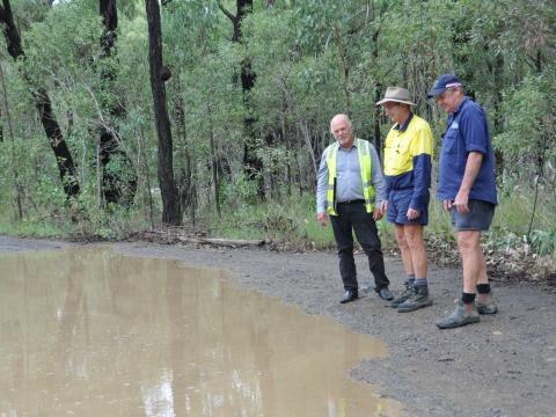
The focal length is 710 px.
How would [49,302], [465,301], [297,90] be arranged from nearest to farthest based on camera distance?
[465,301] < [49,302] < [297,90]

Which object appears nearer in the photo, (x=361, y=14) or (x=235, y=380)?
(x=235, y=380)

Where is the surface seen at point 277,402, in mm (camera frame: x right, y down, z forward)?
(-4, 1233, 4516)

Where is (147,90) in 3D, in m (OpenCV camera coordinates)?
(-3.10, -2.80, 16.87)

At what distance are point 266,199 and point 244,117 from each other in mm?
2137

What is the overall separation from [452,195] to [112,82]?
39.9ft

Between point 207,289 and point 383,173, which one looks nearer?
point 383,173

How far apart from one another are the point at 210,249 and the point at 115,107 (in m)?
5.43

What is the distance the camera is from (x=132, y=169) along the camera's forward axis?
1677 centimetres

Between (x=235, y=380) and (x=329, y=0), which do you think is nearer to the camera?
(x=235, y=380)

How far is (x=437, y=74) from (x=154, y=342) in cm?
696

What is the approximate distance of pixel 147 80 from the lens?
55.0 feet

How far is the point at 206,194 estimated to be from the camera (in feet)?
61.1

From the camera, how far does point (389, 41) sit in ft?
36.1

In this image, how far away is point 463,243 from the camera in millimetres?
5880

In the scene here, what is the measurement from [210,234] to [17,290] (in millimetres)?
5297

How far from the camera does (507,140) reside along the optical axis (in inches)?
352

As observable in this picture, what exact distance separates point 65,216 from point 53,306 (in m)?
8.90

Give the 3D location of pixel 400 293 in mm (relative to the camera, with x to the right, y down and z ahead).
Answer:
(1248, 870, 7279)

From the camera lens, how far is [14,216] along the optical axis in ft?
63.0

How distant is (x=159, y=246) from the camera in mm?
13596

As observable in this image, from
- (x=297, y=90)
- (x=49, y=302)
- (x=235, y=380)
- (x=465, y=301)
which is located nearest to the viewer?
(x=235, y=380)

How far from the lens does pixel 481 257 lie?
602cm
